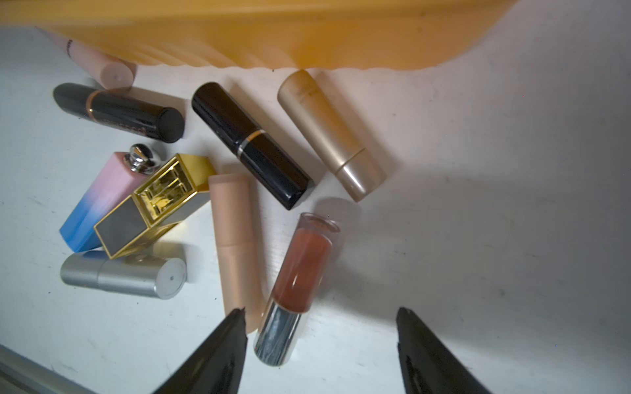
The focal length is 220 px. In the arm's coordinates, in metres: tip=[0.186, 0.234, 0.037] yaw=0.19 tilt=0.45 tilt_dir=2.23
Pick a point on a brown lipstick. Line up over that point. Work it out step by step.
Brown lipstick: pixel (303, 270)
Spot straight below the gripper: (330, 285)
Offset right in the picture: about -0.010 m
Offset up in the picture: about 0.016 m
Picture right, in the arm's axes = (cos(yaw), sin(yaw)) = (cos(0.19), sin(0.19)) = (0.982, 0.189)
Picture up, in the arm's axes = (-sin(yaw), cos(yaw)) = (-0.189, 0.982)
Move = offset right * picture right + offset up * picture up = -0.010 * (0.982, 0.189) + 0.016 * (-0.189, 0.982) = (-0.013, 0.014) m
Target = tip + move = (0.186, 0.234) + (-0.013, 0.014) = (0.173, 0.248) m
Distance to move = sqrt((-0.013)^2 + 0.014^2) = 0.019 m
Lined up before moving (within 0.02 m)? 0.019 < 0.02, so yes
